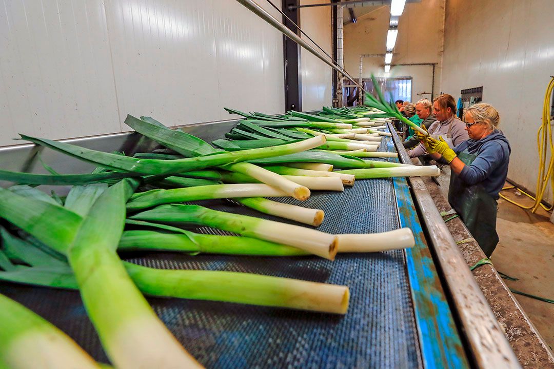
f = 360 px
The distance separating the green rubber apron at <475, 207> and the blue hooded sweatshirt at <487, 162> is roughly 0.4 m.
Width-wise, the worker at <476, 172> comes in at 0.5 m.
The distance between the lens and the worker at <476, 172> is 2.4 m.
